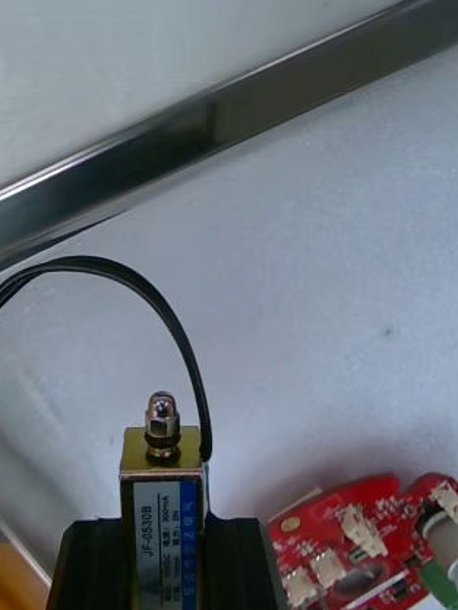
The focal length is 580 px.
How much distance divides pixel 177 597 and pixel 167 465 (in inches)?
0.91

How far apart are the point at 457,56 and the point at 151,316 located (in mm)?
99

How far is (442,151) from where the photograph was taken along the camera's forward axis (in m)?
0.150

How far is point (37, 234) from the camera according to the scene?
111 millimetres

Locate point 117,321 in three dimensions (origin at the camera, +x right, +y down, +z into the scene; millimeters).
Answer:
(-30, 4, 151)

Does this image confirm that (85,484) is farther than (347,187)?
Yes

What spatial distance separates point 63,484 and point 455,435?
4.88 inches

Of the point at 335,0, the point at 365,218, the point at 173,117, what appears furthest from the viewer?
the point at 365,218

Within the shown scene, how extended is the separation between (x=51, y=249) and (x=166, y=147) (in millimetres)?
47

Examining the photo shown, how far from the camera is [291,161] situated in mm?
143

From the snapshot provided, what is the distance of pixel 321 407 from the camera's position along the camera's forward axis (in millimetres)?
178

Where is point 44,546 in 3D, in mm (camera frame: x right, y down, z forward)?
(-51, 67, 160)

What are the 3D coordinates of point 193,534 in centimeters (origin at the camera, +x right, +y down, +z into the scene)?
(-0.6, 3.8, 9.8)

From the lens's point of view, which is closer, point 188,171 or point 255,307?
point 188,171

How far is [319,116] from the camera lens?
0.140 m

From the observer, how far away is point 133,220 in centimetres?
14.1

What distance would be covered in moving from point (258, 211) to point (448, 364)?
7.9cm

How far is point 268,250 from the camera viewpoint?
152 mm

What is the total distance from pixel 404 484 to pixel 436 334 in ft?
0.185

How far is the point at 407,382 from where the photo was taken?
181 millimetres

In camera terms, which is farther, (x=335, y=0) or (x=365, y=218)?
(x=365, y=218)

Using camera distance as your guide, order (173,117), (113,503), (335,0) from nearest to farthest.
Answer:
(173,117) → (335,0) → (113,503)

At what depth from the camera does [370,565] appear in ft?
0.664
